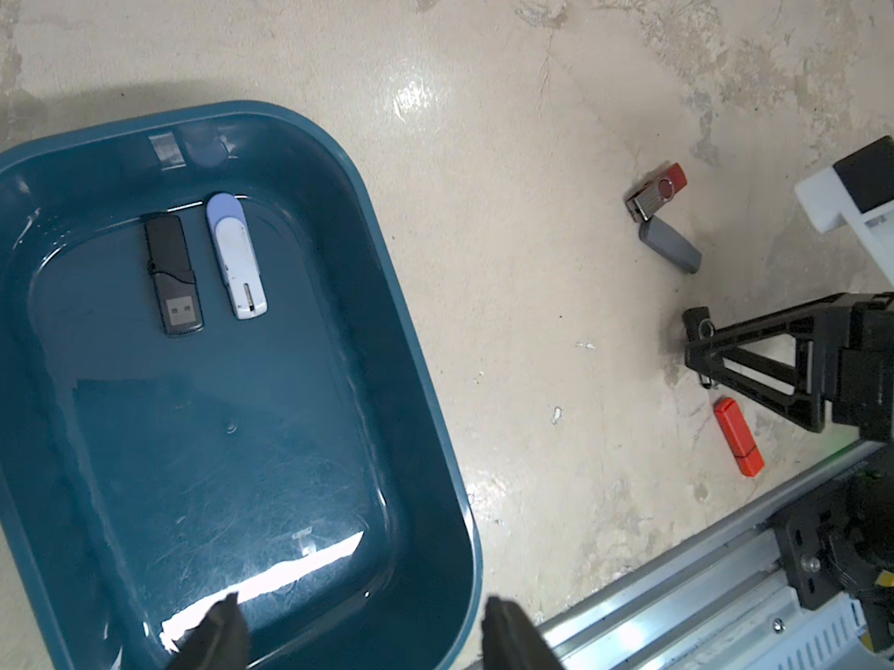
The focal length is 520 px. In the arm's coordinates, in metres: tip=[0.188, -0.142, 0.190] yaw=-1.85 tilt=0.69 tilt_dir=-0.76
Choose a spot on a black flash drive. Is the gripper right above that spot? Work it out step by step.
Black flash drive: pixel (170, 266)
Going straight down, the gripper lands at: (246, 490)
Error right in the image ≈ -0.039 m
Error up in the image ≈ 0.101 m
Image right, in the arm's axes = (cos(yaw), sin(yaw)) = (cos(-1.85), sin(-1.85)) = (-0.276, -0.961)
Image up, in the arm's axes = (-sin(yaw), cos(yaw)) = (0.961, -0.276)
Move = error right × image right + error up × image up = -0.039 × (-0.276, -0.961) + 0.101 × (0.961, -0.276) = (0.108, 0.010) m
Target = tip + move = (0.188, -0.142) + (0.108, 0.010) = (0.296, -0.132) m
Length of the move = √(0.108² + 0.010²) = 0.108 m
Lined up (within 0.02 m)? 0.108 ≥ 0.02, so no
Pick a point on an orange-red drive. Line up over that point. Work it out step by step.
Orange-red drive: pixel (727, 410)
Going straight down, the gripper lands at: (246, 490)
Error right in the image ≈ 0.343 m
Error up in the image ≈ 0.036 m
Image right, in the arm's axes = (cos(yaw), sin(yaw)) = (cos(-1.85), sin(-1.85)) = (-0.276, -0.961)
Image up, in the arm's axes = (-sin(yaw), cos(yaw)) = (0.961, -0.276)
Move = error right × image right + error up × image up = 0.343 × (-0.276, -0.961) + 0.036 × (0.961, -0.276) = (-0.060, -0.340) m
Target = tip + move = (0.188, -0.142) + (-0.060, -0.340) = (0.128, -0.482) m
Length of the move = √((-0.060)² + (-0.340)²) = 0.345 m
Lined up to begin with (within 0.02 m)? 0.345 ≥ 0.02, so no
